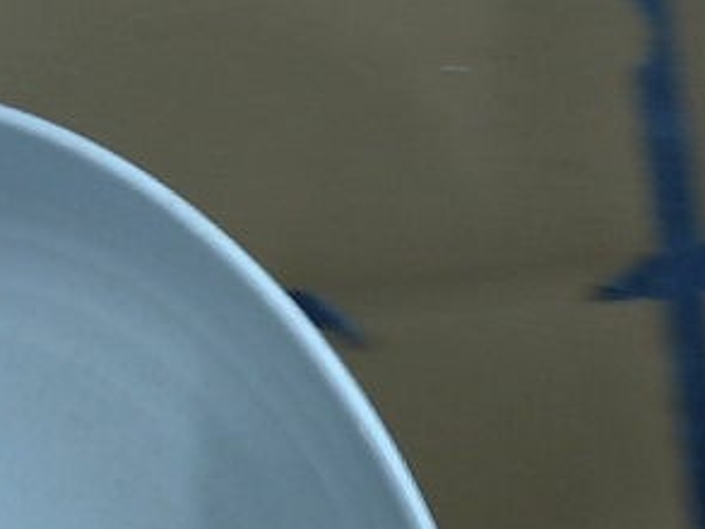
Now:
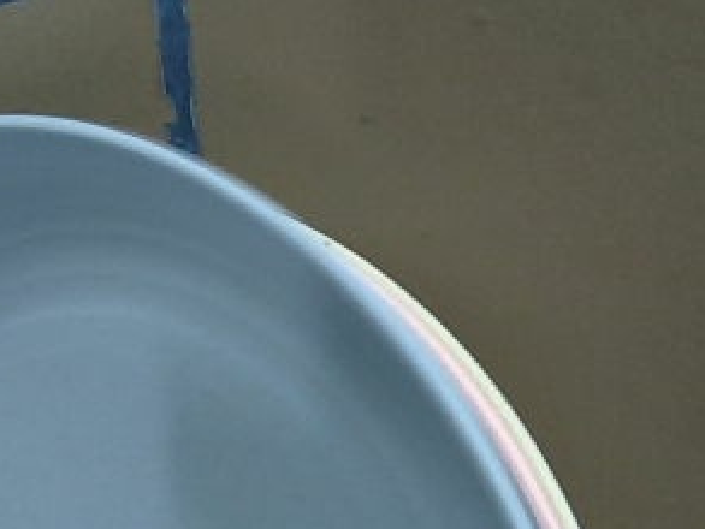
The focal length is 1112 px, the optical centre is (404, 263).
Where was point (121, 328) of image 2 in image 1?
out of view
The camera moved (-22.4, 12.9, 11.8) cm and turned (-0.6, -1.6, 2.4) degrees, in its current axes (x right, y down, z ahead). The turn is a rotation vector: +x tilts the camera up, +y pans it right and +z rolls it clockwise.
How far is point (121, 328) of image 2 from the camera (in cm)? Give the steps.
In image 1: out of view, so can't triangulate
Estimated depth ≈ 24.1 cm
